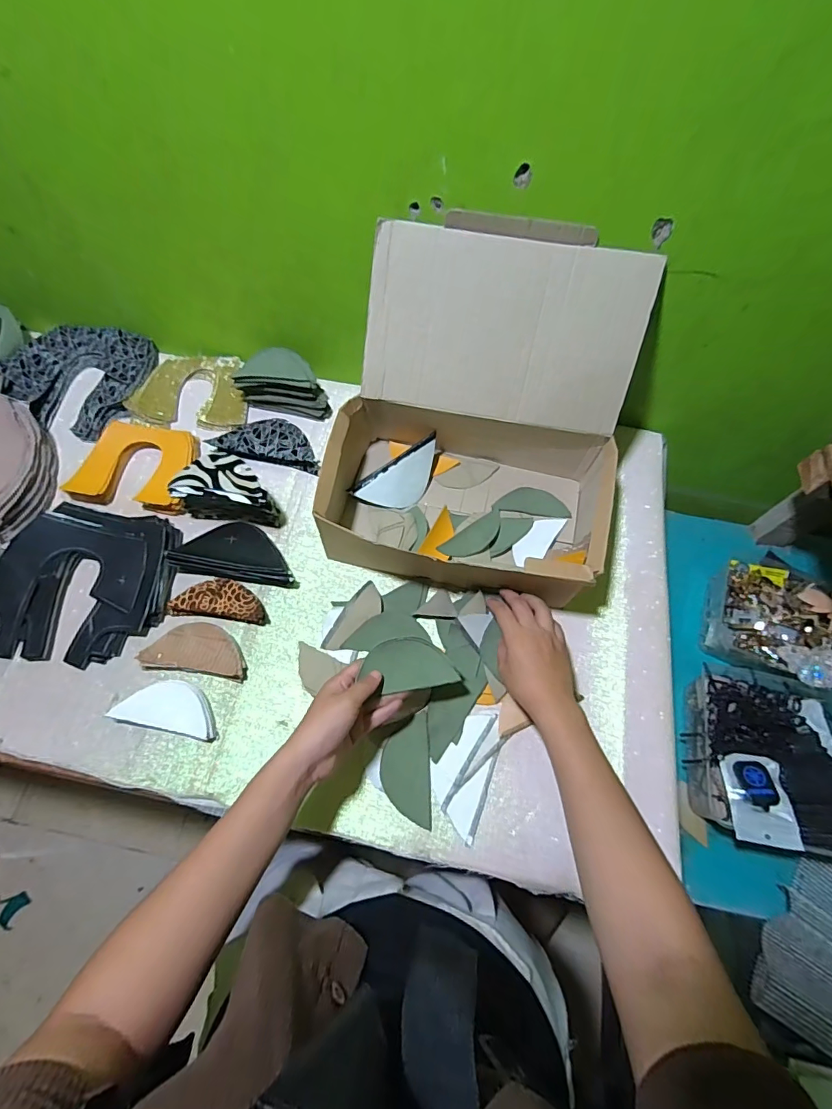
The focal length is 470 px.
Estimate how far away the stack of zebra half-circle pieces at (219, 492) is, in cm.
60.6
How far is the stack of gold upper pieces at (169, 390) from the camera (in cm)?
71.6
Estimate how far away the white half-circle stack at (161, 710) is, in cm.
52.1
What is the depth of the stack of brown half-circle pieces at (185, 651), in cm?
55.0
